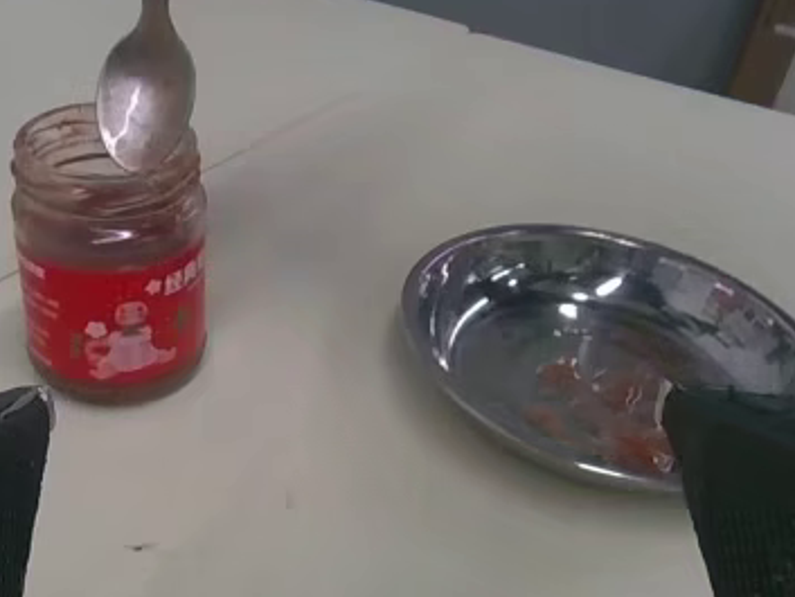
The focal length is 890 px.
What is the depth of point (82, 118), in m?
0.262
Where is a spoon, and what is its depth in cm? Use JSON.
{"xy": [147, 75], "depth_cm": 25.2}
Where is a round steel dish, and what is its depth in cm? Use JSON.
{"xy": [559, 334], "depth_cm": 32.1}
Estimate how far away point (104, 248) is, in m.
0.244
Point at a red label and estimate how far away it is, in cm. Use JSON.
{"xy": [102, 327], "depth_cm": 25.7}
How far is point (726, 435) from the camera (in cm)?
8.8
